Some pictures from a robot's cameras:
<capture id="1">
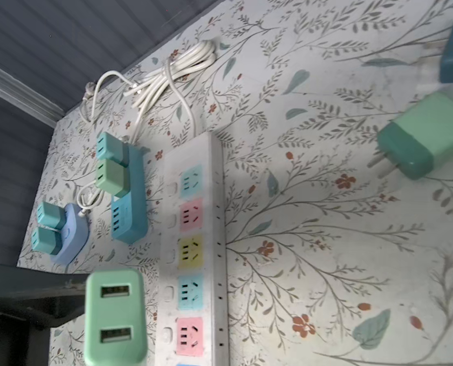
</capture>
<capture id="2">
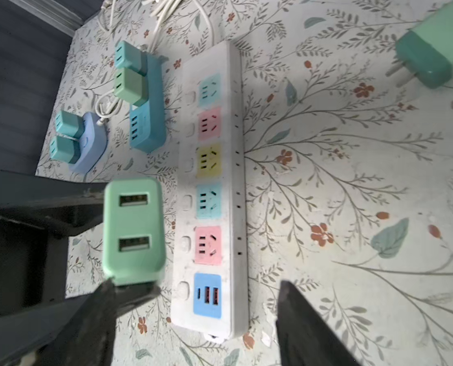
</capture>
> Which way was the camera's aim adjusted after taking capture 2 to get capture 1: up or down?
Up.
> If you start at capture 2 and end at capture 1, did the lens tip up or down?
Up.
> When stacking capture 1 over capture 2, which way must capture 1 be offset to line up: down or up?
Up.
